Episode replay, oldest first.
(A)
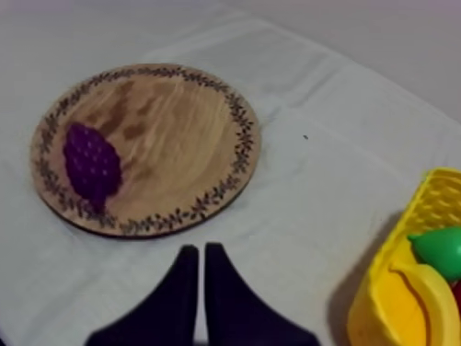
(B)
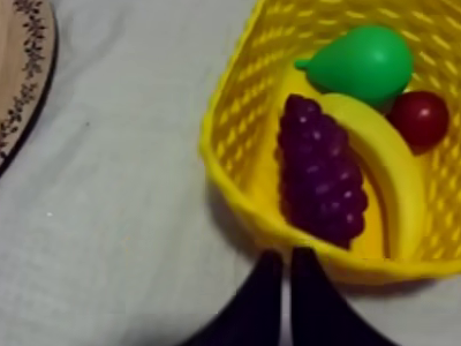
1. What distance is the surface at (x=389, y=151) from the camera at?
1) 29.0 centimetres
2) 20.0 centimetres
1
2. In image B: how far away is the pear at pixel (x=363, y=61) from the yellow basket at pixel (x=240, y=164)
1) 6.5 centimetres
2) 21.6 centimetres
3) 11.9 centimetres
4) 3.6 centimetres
3
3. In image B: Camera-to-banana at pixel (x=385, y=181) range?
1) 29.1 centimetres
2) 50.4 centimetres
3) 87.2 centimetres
1
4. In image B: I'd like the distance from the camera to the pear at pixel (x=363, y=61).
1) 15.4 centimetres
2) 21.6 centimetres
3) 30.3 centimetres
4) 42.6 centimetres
3
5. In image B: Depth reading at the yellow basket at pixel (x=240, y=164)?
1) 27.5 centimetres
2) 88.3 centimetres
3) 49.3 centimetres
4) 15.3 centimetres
1
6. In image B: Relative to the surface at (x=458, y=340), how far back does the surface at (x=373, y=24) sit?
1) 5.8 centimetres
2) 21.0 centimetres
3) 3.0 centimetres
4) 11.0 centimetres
1
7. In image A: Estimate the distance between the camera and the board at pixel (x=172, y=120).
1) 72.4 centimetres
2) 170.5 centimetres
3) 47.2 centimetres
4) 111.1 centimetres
3
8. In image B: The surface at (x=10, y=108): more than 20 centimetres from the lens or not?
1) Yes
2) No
1
